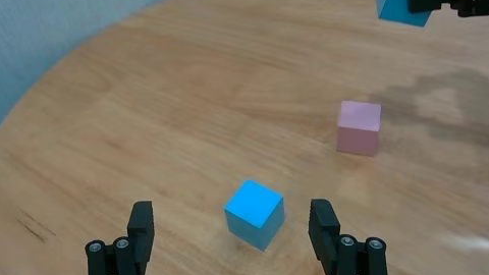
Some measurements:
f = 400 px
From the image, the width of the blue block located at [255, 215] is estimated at 4 centimeters.
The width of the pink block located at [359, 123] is 3 centimeters.
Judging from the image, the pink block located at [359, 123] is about 4 centimeters long.
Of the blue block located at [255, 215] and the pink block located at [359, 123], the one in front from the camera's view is the blue block.
